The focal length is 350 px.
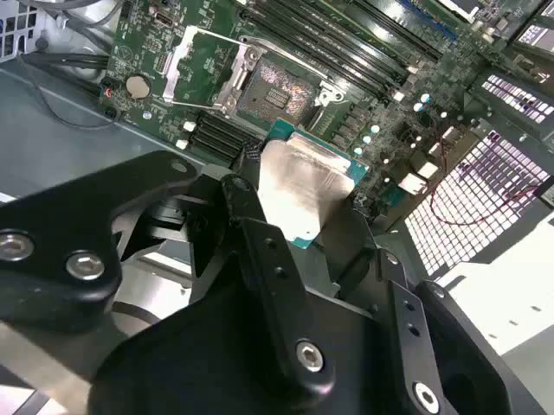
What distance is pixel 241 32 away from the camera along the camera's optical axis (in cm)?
27.9

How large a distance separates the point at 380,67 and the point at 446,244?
6.20 inches

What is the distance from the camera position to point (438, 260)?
0.914 feet

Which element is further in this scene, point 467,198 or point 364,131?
point 364,131

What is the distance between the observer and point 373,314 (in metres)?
0.093

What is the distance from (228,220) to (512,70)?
24.4 cm

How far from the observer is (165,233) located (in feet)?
0.350

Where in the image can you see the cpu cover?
[174, 63]

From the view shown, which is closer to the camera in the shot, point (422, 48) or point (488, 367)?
point (488, 367)

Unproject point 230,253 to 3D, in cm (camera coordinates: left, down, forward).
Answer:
(1.2, 1.3, 9.0)

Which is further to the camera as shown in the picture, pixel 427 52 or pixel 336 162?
pixel 427 52

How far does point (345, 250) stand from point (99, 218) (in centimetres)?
8.9

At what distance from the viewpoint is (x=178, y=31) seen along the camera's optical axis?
0.279 meters

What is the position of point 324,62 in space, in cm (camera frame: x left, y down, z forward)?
(-4.1, -12.1, 28.9)

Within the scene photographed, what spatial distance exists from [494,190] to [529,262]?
24.6 cm

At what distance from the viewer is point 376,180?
14.02 inches

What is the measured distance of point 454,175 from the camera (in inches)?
11.84

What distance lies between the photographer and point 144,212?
0.334 ft
